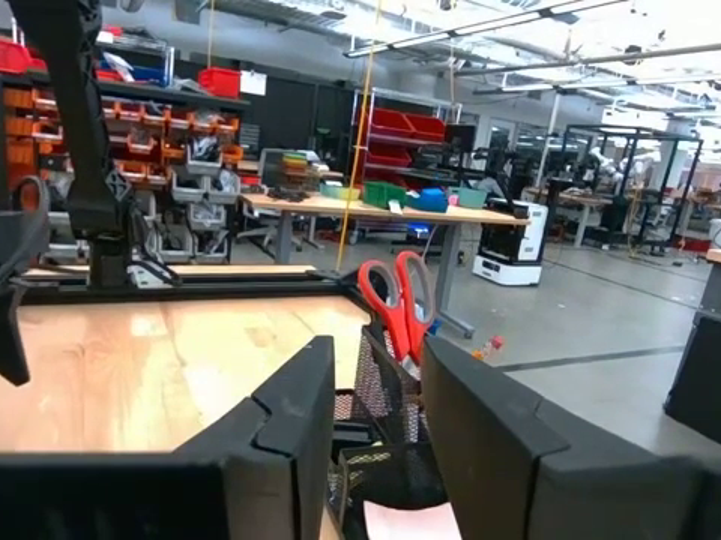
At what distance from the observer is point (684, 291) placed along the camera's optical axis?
5.193m

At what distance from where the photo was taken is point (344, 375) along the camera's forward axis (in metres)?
0.545

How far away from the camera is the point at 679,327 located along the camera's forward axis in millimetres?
3959

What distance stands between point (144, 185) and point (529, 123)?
5.004 m

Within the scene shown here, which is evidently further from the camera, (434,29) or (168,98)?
(434,29)

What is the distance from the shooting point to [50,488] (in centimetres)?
3.2

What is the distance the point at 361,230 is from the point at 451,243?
1845 mm

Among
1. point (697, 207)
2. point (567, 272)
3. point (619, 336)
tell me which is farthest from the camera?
point (697, 207)

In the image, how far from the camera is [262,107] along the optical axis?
4.850 meters

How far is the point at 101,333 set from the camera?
0.552 meters

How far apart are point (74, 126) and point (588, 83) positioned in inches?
247.72

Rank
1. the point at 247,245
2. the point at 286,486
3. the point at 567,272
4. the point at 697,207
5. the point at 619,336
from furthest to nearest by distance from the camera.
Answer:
the point at 697,207 → the point at 567,272 → the point at 247,245 → the point at 619,336 → the point at 286,486

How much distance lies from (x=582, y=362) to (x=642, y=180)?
394.7 centimetres

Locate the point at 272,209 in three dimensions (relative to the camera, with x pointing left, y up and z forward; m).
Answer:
(0.444, 0.305, 2.409)

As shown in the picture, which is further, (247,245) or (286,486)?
(247,245)

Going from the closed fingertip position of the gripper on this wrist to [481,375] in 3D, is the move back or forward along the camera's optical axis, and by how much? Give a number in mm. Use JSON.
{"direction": "back", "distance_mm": 27}

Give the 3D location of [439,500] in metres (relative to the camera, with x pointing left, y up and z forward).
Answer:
(-0.058, -0.173, 0.364)

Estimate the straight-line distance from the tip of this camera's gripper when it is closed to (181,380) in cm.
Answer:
42.7

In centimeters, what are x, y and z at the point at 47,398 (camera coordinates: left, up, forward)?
(28.2, -11.6, 41.4)

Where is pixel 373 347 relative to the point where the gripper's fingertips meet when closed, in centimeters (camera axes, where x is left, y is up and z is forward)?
(-0.7, -4.6, 30.0)

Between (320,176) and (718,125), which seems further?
(718,125)

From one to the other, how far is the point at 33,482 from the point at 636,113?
22.896 feet

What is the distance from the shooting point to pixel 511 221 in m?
3.197

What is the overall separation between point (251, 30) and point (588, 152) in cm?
399.3

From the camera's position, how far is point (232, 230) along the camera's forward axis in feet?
7.925

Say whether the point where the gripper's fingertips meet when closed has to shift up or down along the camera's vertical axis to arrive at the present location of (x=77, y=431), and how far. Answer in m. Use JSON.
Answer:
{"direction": "down", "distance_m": 0.114}

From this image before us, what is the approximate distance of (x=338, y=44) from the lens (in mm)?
5430
